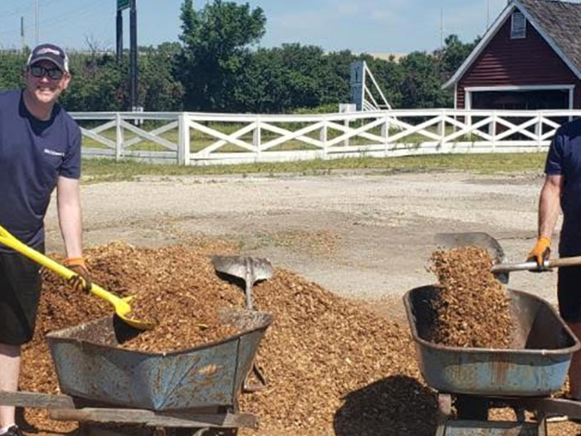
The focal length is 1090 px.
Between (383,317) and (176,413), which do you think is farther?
(383,317)

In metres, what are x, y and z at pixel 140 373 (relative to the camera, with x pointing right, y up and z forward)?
(-0.60, -0.62, 4.34)

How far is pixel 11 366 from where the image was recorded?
5252 millimetres

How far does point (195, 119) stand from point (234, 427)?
22.9 m

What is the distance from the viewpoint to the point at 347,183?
67.5 ft

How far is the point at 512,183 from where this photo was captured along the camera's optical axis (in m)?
20.6

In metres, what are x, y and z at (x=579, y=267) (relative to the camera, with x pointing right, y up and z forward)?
(1.47, -0.25, 5.55)

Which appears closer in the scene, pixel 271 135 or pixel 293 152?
pixel 293 152

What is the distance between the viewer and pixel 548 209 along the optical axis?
562 centimetres

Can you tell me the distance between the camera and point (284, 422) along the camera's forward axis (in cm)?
570

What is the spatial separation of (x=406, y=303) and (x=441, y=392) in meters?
0.80

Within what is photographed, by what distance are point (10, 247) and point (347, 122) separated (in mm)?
25709

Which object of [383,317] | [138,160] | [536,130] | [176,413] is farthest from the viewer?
[536,130]

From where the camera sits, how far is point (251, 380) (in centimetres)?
594

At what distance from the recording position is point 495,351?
4.59m

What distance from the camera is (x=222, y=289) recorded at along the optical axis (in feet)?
19.9

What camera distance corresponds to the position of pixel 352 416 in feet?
19.1

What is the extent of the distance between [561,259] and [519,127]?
2857cm

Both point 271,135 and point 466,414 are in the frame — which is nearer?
point 466,414

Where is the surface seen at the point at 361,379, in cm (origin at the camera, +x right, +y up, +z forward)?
(41, -93, 626)

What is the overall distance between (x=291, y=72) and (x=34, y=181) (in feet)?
169

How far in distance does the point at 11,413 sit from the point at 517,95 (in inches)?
1496

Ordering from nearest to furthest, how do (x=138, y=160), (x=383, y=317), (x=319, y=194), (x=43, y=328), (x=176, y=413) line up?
(x=176, y=413) < (x=43, y=328) < (x=383, y=317) < (x=319, y=194) < (x=138, y=160)
